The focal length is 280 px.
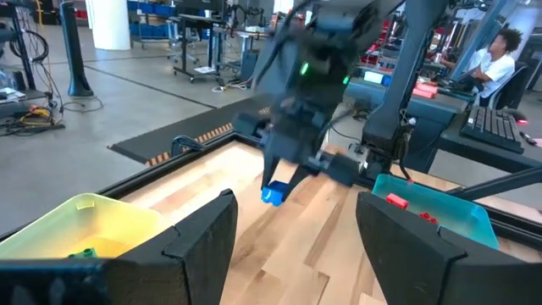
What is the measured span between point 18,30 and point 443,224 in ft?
12.021

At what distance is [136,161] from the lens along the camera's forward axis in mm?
2168

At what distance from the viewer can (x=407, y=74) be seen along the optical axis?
1.640 feet

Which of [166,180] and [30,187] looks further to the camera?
[30,187]

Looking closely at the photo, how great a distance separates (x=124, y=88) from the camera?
12.091ft

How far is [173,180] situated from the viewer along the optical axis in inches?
20.91

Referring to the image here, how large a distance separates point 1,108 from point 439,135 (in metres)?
3.331

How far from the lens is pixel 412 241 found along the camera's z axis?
71 mm

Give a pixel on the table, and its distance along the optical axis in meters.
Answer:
(254,233), 0.435 meters

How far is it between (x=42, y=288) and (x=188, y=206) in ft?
1.494

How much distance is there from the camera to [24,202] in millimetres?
1609

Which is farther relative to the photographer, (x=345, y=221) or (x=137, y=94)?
(x=137, y=94)

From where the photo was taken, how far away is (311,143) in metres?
0.328

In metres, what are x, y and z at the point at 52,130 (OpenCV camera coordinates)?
(-1.963, -0.214, 2.413)

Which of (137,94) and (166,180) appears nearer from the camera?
(166,180)

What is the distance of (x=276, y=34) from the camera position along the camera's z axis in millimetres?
289

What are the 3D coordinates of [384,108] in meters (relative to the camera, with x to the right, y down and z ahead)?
(0.218, -0.093, 0.539)

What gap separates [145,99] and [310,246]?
354.2cm
